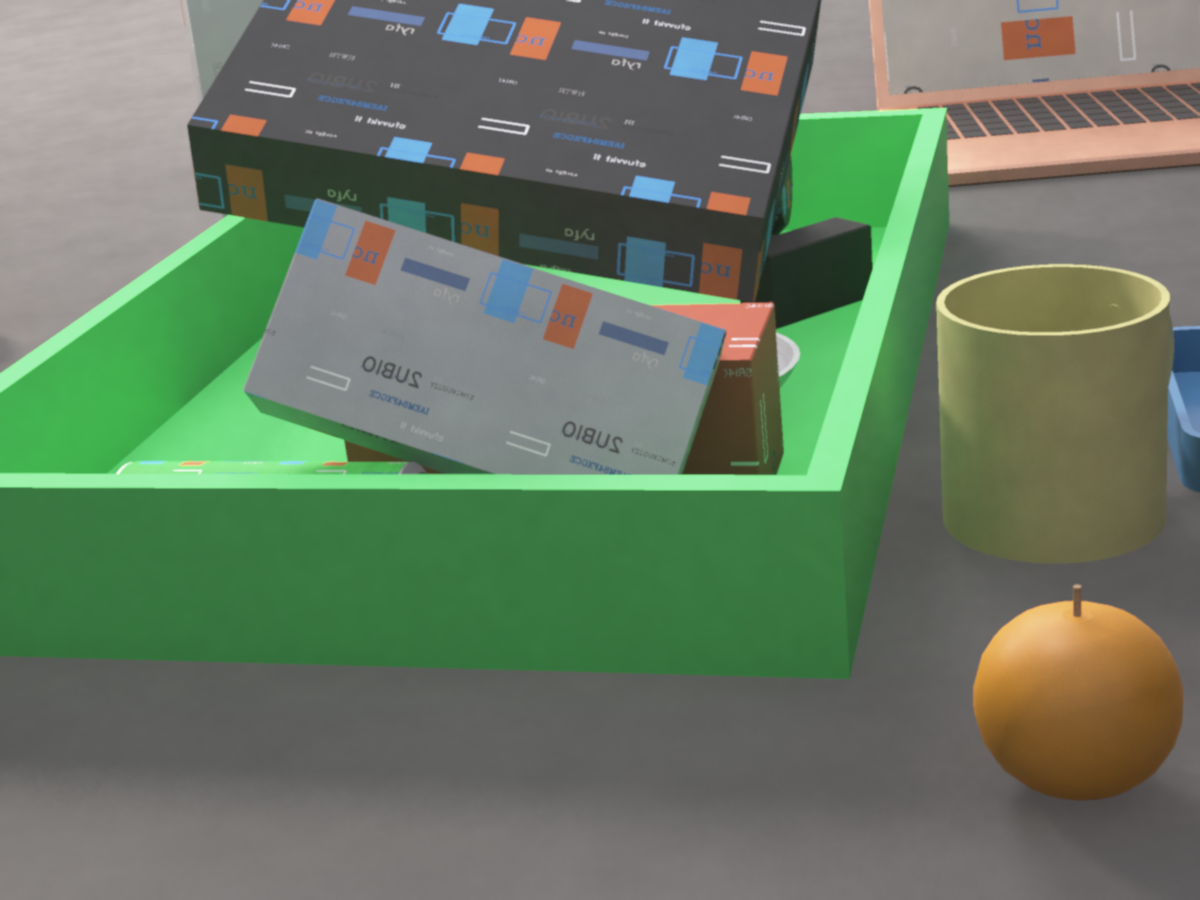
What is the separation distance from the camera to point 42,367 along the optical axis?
2.982 feet

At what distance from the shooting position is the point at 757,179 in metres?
0.97

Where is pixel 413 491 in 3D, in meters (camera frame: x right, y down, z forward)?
(-0.069, 0.015, 0.724)

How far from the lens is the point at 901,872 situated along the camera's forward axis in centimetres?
59.9

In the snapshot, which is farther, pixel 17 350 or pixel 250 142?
pixel 17 350

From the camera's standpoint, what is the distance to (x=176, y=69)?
2061mm

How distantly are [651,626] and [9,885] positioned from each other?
0.790ft

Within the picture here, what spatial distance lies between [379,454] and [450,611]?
152 millimetres

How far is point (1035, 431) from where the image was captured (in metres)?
0.77

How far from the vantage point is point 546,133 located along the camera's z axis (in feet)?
3.24

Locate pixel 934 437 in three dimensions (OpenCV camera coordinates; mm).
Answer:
(157, -6, 921)

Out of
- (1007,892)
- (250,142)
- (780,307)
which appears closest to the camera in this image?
(1007,892)

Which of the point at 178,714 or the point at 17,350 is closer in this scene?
the point at 178,714

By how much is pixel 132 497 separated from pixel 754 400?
0.847ft

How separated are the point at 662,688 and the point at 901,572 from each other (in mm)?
128

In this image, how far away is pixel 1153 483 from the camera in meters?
0.79

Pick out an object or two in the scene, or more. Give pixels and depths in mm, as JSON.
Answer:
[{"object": "box", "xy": [476, 358], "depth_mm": 785}, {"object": "block", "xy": [816, 269], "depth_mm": 1085}]

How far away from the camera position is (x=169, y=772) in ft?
2.28
